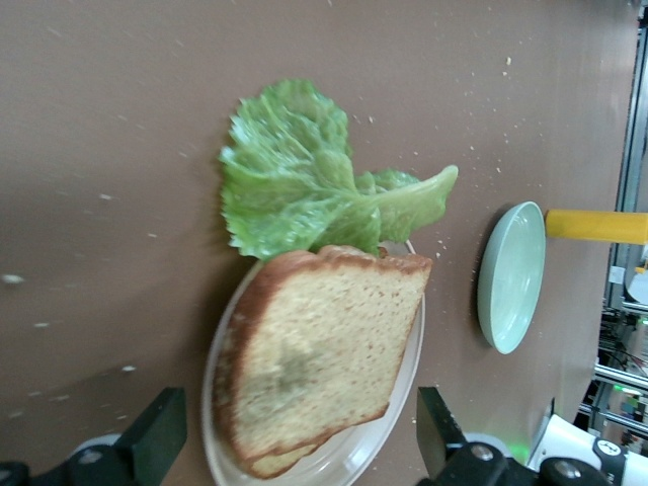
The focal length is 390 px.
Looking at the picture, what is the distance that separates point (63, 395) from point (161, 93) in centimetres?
13.5

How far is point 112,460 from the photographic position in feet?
0.337

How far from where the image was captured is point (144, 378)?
0.609ft

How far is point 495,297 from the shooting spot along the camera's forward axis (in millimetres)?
506

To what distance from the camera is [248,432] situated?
0.192 m

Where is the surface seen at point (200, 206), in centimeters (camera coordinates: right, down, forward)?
(-6.3, -2.1, 19.5)

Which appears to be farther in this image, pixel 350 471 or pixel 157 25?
pixel 350 471

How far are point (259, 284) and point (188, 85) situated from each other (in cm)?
9.8

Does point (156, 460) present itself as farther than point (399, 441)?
No

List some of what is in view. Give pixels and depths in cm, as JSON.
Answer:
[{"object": "toast", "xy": [314, 354], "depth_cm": 20.2}, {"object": "lettuce", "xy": [304, 182], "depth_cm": 22.0}]

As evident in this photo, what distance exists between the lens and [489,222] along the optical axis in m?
0.474

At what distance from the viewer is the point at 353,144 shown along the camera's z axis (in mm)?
273

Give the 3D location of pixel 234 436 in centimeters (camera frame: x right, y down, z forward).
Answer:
(-4.5, 9.2, 18.8)

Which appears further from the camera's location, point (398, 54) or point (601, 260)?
point (601, 260)

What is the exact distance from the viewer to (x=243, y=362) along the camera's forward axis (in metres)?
0.177

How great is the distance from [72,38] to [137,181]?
57 mm

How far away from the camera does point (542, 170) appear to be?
1.972ft

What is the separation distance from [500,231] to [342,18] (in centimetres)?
31.2
